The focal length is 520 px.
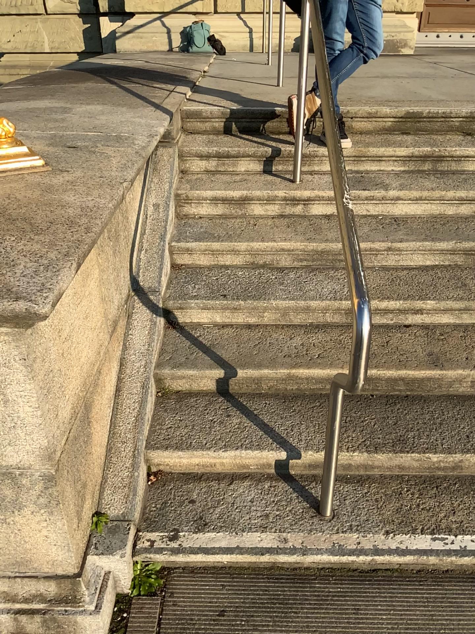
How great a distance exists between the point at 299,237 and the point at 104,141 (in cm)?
101

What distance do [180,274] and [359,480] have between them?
114cm

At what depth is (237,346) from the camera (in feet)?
7.21

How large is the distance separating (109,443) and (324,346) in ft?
3.12

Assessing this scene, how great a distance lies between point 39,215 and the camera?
4.40 feet

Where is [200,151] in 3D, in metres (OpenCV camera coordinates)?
(-0.21, -0.91, 2.99)

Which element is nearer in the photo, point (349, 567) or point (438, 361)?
point (349, 567)

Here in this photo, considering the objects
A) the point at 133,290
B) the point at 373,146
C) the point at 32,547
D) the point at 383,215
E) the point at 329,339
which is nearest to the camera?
the point at 32,547

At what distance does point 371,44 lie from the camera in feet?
8.30

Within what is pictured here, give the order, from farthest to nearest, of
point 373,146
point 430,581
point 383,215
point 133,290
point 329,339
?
1. point 373,146
2. point 383,215
3. point 329,339
4. point 133,290
5. point 430,581

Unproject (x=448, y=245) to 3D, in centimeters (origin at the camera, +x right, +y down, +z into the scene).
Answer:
(99, -30, 245)

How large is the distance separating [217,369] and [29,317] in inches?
47.1

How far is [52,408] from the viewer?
1257 mm

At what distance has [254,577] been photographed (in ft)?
5.65

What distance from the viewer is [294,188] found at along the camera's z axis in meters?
2.78

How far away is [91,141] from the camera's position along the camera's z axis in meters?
2.04

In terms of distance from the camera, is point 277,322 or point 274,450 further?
point 277,322

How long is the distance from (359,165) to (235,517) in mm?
1942

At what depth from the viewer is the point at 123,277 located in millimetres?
1898

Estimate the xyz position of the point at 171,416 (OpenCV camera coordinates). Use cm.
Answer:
(-25, 40, 197)

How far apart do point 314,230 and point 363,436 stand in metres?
1.10

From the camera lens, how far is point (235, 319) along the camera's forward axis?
7.33 feet

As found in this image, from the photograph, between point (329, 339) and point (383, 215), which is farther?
point (383, 215)
